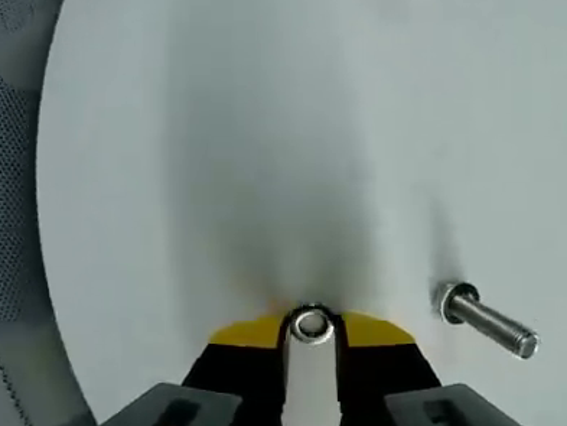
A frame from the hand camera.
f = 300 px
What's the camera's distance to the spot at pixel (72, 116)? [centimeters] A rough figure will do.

Somewhere near 14 cm.

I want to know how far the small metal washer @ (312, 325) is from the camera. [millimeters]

It's 126 mm away.

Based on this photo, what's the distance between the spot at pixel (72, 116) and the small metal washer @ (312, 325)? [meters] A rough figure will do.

roughly 0.17 m

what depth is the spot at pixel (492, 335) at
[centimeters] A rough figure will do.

Roughly 8 cm.

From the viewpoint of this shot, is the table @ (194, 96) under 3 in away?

no

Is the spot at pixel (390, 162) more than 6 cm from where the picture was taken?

yes

